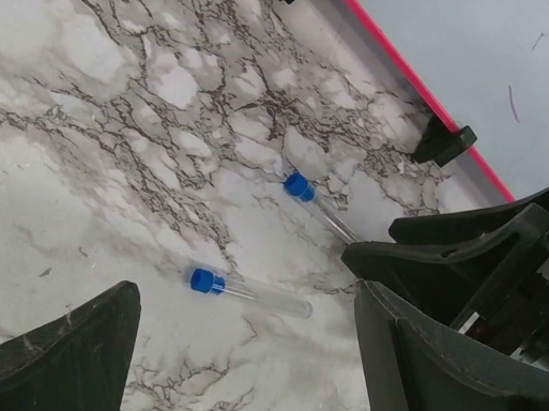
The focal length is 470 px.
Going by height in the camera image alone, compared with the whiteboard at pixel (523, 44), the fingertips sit lower.
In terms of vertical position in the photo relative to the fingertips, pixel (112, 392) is further down.
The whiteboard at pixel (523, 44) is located 242 mm from the end effector's fingertips.
